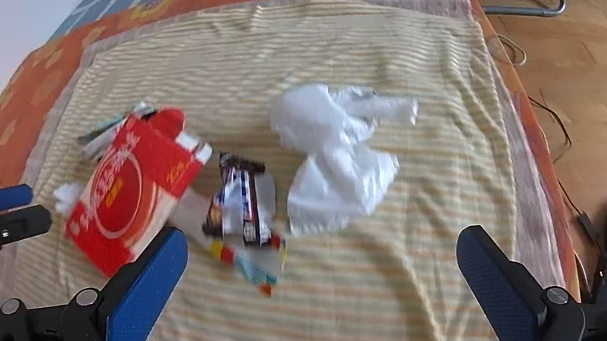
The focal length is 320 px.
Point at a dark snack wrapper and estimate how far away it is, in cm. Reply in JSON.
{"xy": [239, 207], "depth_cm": 22.5}
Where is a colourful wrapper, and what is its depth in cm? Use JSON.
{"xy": [254, 264], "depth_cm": 21.2}
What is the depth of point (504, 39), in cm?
81.8
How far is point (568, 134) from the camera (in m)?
0.595
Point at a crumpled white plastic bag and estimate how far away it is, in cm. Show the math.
Position in the image: (337, 155)
Edge pixels: (340, 89), (362, 216)
Apparent span = √((362 - 340)² + (216 - 89)²) = 129 px
Physical span ≈ 10.0 cm
Distance = focal length · physical span / apparent span = 320 · 10.0 / 129 = 24.8 cm
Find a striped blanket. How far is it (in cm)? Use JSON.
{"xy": [330, 337], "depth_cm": 19.2}
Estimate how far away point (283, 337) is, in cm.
19.5
